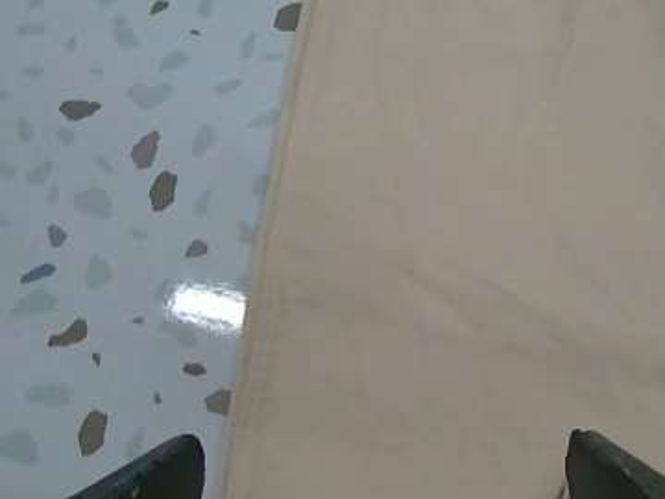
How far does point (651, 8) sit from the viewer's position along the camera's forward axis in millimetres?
379

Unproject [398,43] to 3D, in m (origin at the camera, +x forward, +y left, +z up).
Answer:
(0.380, -0.035, 0.105)

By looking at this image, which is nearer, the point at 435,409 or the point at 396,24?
the point at 435,409

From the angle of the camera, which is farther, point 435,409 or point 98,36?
point 98,36

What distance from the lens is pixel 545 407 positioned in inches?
12.73

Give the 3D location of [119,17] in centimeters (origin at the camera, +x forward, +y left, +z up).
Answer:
(39.6, 10.7, 11.6)

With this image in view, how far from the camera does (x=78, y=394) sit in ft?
1.122

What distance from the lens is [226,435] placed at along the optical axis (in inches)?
12.95

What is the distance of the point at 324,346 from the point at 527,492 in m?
0.116

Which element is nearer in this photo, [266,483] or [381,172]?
[266,483]

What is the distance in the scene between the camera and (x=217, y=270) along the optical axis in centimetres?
35.5

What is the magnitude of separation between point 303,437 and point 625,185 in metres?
0.201

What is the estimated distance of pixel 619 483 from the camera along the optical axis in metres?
0.104

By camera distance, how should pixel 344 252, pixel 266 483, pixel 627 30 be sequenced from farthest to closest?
pixel 627 30, pixel 344 252, pixel 266 483

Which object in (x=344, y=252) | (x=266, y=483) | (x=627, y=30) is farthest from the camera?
(x=627, y=30)

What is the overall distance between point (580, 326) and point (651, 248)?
54 mm

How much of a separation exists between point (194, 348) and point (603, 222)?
8.15 inches

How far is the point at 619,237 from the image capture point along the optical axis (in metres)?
0.345

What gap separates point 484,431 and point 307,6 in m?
0.234

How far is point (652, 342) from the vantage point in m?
0.329

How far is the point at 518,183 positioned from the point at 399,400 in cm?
12.2

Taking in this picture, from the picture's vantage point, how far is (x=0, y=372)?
1.140 ft

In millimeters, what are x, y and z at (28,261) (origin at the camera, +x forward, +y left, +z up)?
(362, 143, -7)
